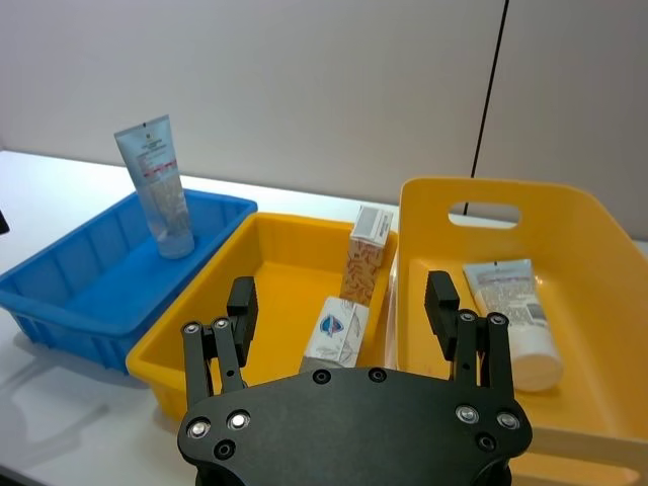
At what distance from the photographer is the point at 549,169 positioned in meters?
0.51

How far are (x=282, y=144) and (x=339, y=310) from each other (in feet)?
1.32

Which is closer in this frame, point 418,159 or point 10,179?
point 418,159

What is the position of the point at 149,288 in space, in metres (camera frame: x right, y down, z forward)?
(-0.213, 0.056, 0.477)

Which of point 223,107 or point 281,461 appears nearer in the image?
point 281,461

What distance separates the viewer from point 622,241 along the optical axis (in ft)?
1.11

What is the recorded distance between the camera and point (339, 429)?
10.3 cm

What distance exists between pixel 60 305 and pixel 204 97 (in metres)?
0.36

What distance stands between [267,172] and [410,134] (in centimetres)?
24.7

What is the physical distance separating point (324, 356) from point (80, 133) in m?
0.74

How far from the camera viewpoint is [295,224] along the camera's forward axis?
0.45 m

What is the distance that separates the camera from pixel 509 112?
486 mm

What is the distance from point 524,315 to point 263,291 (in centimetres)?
27.3

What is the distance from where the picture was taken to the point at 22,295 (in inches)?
16.34

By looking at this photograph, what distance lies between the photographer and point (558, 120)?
18.55 inches

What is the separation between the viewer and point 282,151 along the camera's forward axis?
0.63m

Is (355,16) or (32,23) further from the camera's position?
(32,23)

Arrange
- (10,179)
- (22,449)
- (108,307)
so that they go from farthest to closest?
(10,179) → (108,307) → (22,449)

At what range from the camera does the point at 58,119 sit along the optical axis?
750 millimetres

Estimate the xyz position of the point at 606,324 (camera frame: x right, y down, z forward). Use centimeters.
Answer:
(24.8, 7.3, 34.8)

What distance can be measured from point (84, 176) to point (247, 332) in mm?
736

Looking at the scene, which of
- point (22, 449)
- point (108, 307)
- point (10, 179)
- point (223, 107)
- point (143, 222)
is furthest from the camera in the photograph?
point (10, 179)

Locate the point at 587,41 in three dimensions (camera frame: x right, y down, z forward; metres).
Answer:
(0.279, -0.214, 0.419)
